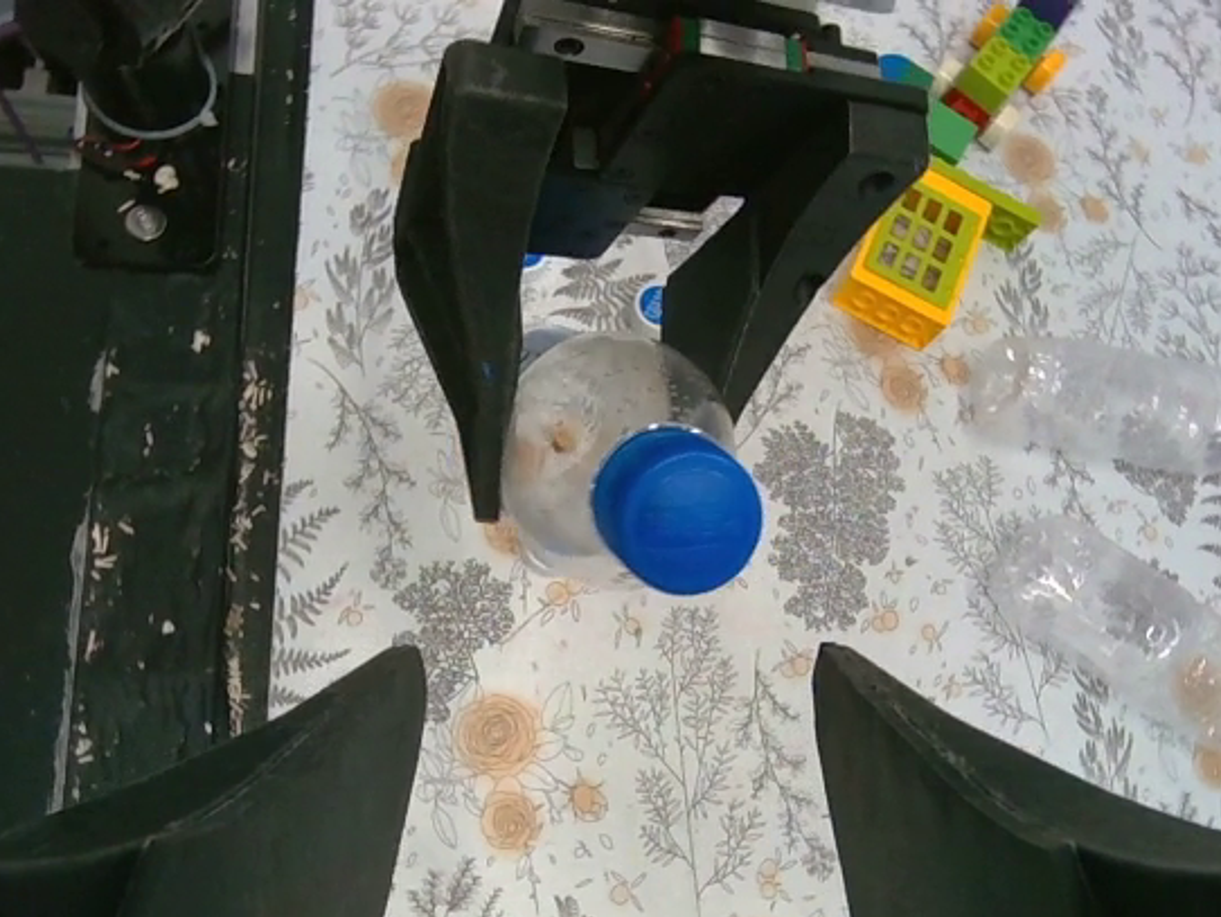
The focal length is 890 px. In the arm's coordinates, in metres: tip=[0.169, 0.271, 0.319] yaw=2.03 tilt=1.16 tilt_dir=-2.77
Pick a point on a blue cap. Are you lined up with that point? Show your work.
Blue cap: pixel (674, 501)
Going straight down, the gripper lands at: (499, 756)
Gap right in the picture ≈ 0.011 m
Gap up in the picture ≈ 0.032 m
Picture right, in the arm's axes = (cos(yaw), sin(yaw)) = (cos(2.03), sin(2.03)) = (-0.443, 0.896)
Picture up, in the arm's axes = (-sin(yaw), cos(yaw)) = (-0.896, -0.443)
Move = gap right · picture right + gap up · picture up = 0.011 · (-0.443, 0.896) + 0.032 · (-0.896, -0.443) = (-0.034, -0.004) m
Target = tip + move = (0.169, 0.271) + (-0.034, -0.004) = (0.135, 0.267) m
Distance to move = √((-0.034)² + (-0.004)²) = 0.034 m
Lined up (within 0.02 m)? 0.034 ≥ 0.02, so no
